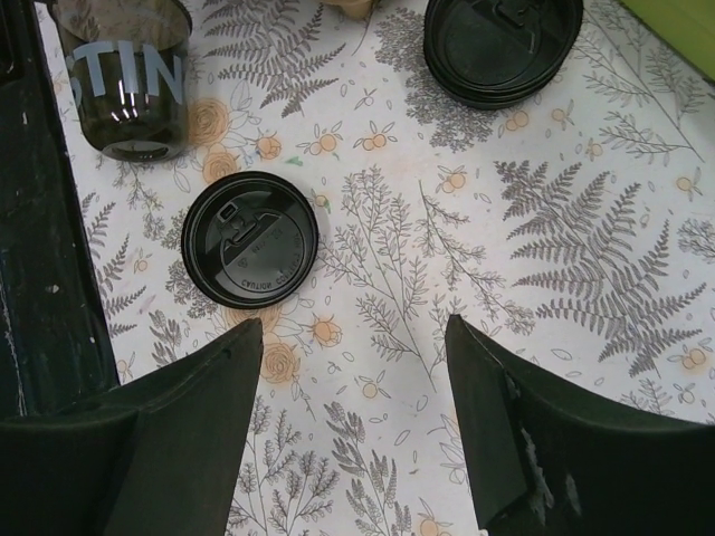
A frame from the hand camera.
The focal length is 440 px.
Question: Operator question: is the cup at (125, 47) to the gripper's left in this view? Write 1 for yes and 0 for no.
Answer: 1

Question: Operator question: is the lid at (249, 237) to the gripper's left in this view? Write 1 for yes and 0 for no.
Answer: 1

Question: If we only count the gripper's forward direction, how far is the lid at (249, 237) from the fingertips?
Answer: 132 millimeters forward.

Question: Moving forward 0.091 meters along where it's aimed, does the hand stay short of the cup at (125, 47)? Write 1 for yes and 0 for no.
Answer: 1

